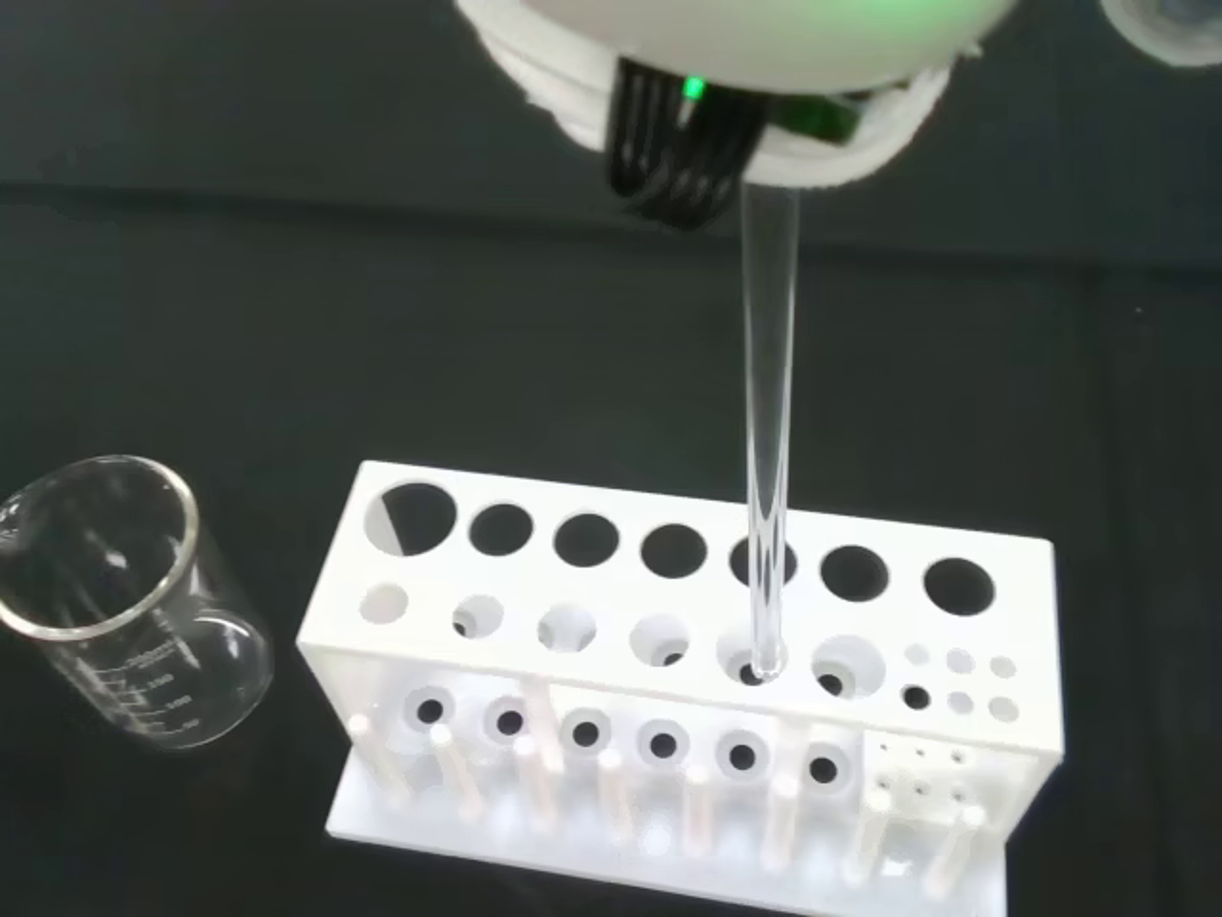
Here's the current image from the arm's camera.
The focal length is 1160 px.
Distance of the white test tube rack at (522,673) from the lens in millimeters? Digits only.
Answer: 356
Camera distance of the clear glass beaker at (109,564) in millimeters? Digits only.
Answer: 427
